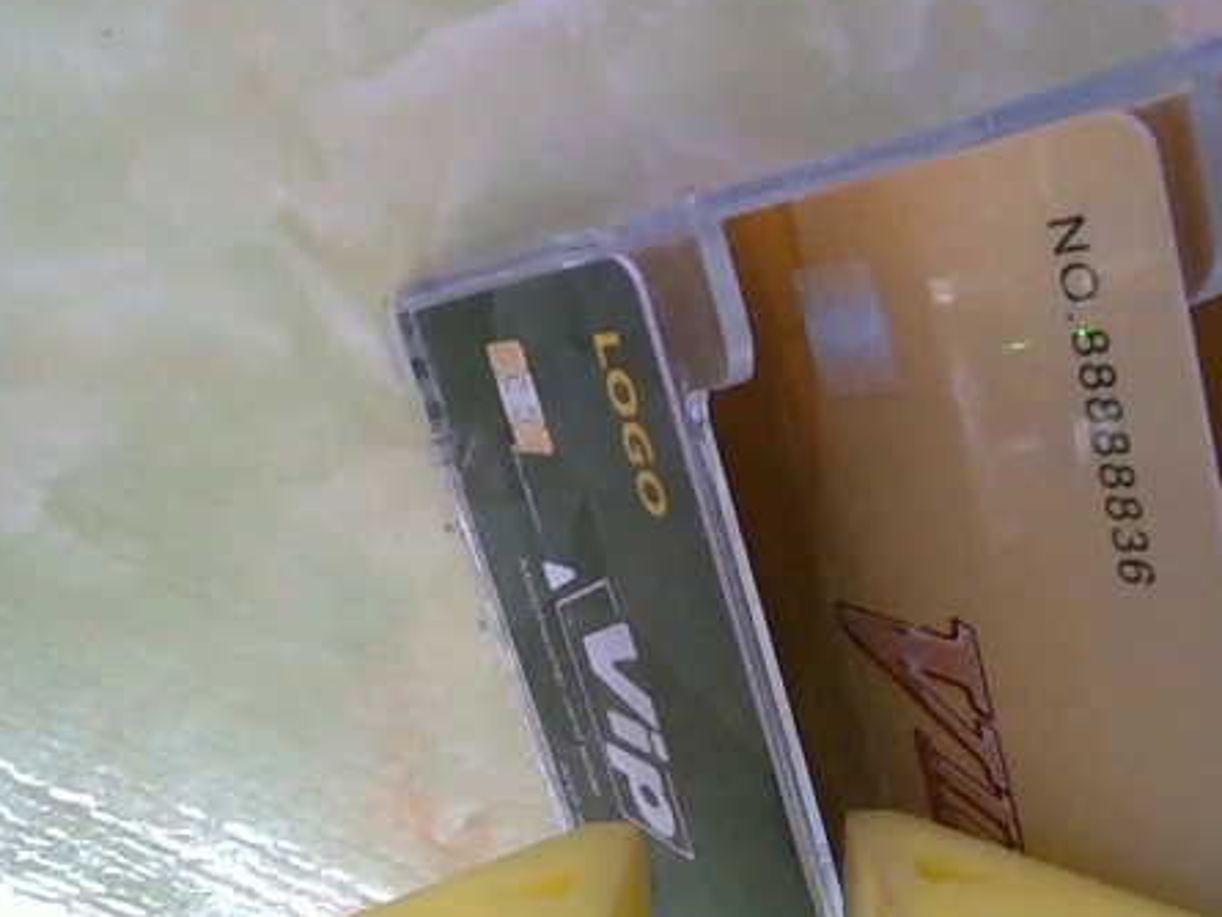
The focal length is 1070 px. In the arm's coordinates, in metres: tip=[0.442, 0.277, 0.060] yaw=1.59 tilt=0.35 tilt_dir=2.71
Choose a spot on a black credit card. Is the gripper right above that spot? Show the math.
Black credit card: pixel (635, 610)
Where the gripper would land: (744, 865)
Gap right in the image: about -0.009 m
Gap up in the image: about 0.022 m
Image right, in the arm's axes = (cos(yaw), sin(yaw)) = (cos(1.59), sin(1.59)) = (-0.019, 1.000)
Image up, in the arm's axes = (-sin(yaw), cos(yaw)) = (-1.000, -0.019)
Move = gap right * image right + gap up * image up = -0.009 * (-0.019, 1.000) + 0.022 * (-1.000, -0.019) = (-0.022, -0.009) m
New position = tip + move = (0.442, 0.277) + (-0.022, -0.009) = (0.420, 0.268) m
Length of the move = sqrt((-0.022)^2 + (-0.009)^2) = 0.024 m
Lined up (within 0.02 m)? 0.024 >= 0.02, so no
